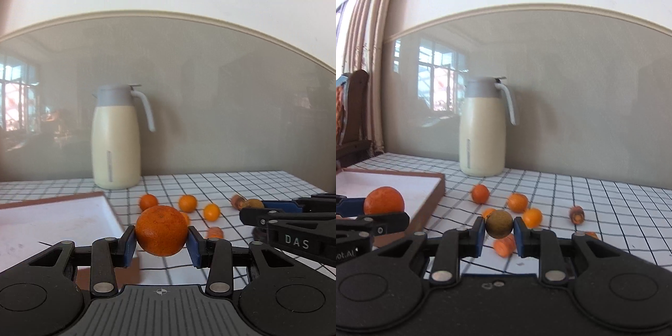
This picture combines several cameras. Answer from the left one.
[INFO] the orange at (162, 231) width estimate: 3.6 cm
